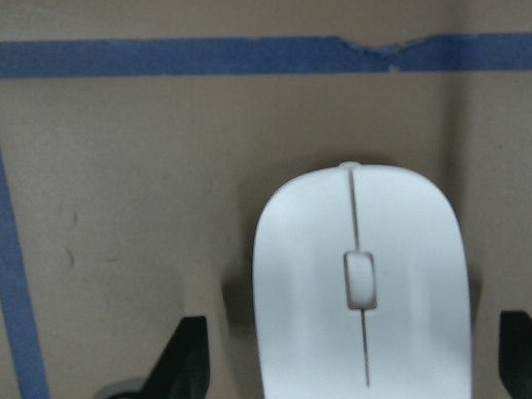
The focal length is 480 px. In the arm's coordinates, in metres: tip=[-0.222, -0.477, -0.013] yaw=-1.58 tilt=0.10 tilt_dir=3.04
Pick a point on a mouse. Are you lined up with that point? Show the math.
Mouse: pixel (362, 284)
Going straight down, the gripper lands at: (350, 323)
Offset right in the image ≈ 0.002 m
Offset up in the image ≈ 0.029 m
Image right, in the arm's axes = (cos(yaw), sin(yaw)) = (cos(-1.58), sin(-1.58)) = (-0.009, -1.000)
Image up, in the arm's axes = (-sin(yaw), cos(yaw)) = (1.000, -0.009)
Move = offset right × image right + offset up × image up = 0.002 × (-0.009, -1.000) + 0.029 × (1.000, -0.009) = (0.029, -0.002) m
Goal = tip + move = (-0.222, -0.477) + (0.029, -0.002) = (-0.193, -0.479) m
Length of the move = √(0.029² + (-0.002)²) = 0.029 m
Lined up (within 0.02 m)? 0.029 ≥ 0.02, so no
